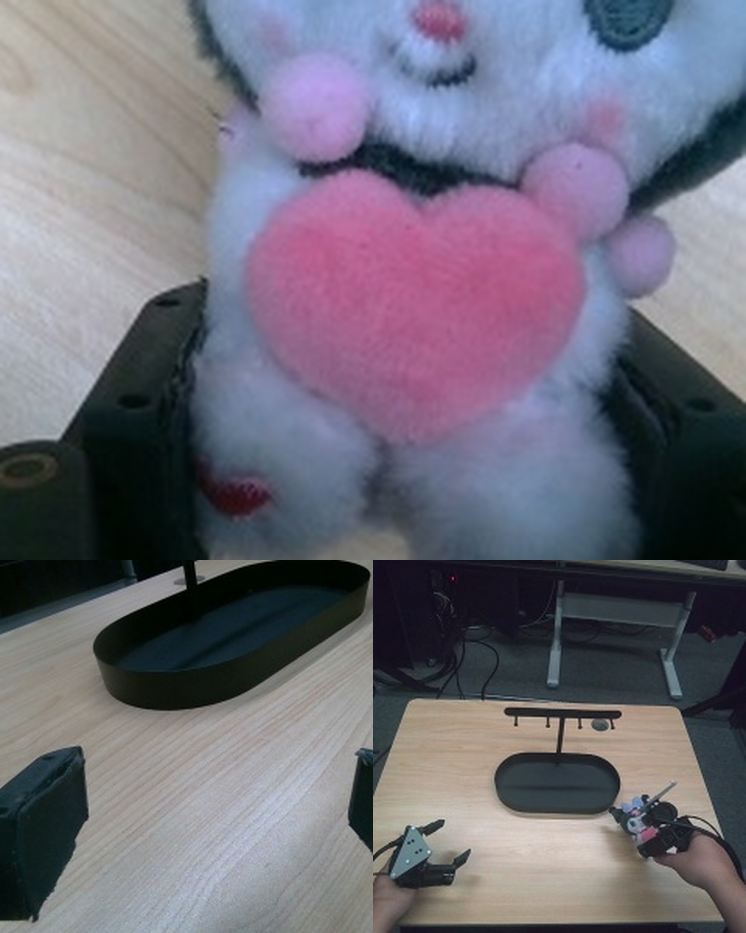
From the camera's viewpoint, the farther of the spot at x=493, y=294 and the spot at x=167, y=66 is the spot at x=167, y=66.
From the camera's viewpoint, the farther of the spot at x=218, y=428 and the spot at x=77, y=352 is the spot at x=77, y=352.
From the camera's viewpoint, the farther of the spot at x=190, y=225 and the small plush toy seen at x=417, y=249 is the spot at x=190, y=225.
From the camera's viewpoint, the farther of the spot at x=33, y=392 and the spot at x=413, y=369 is the spot at x=33, y=392.
